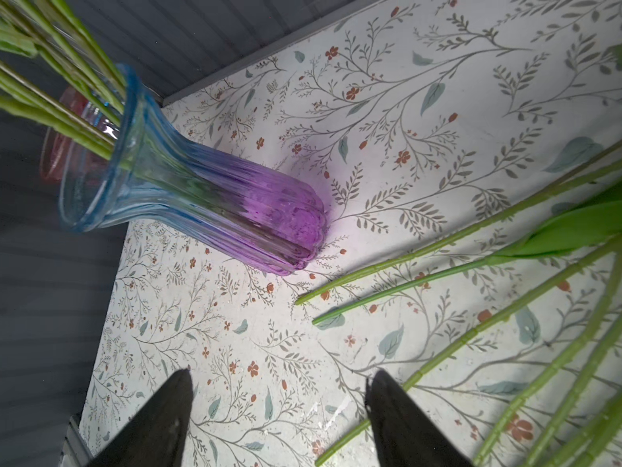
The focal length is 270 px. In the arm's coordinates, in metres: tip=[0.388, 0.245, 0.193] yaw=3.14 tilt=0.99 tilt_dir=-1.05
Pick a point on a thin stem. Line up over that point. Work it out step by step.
Thin stem: at (584, 376)
Spot straight below the gripper: (405, 354)
Gap right in the image ~ 0.103 m
Gap up in the image ~ -0.007 m
Image right, in the arm's axes = (cos(yaw), sin(yaw)) = (cos(3.14), sin(3.14)) = (-1.000, 0.002)
Image up, in the arm's axes = (-sin(yaw), cos(yaw)) = (-0.002, -1.000)
Move = gap right * image right + gap up * image up = 0.103 * (-1.000, 0.002) + (-0.007) * (-0.002, -1.000) = (-0.103, 0.007) m
Target = tip + move = (0.388, 0.245) + (-0.103, 0.007) = (0.285, 0.252) m
Length of the move = sqrt((-0.103)**2 + 0.007**2) = 0.103 m
Lined up before the move (within 0.02 m)? 0.103 >= 0.02, so no
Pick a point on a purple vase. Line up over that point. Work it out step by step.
Purple vase: at (240, 206)
Spot straight below the gripper: (405, 354)
Gap right in the image ~ -0.078 m
Gap up in the image ~ 0.107 m
Image right, in the arm's axes = (cos(yaw), sin(yaw)) = (cos(3.14), sin(3.14)) = (-1.000, 0.002)
Image up, in the arm's axes = (-sin(yaw), cos(yaw)) = (-0.002, -1.000)
Move = gap right * image right + gap up * image up = -0.078 * (-1.000, 0.002) + 0.107 * (-0.002, -1.000) = (0.078, -0.107) m
Target = tip + move = (0.388, 0.245) + (0.078, -0.107) = (0.466, 0.138) m
Length of the move = sqrt(0.078**2 + (-0.107)**2) = 0.132 m
Lined up before the move (within 0.02 m)? 0.132 >= 0.02, so no
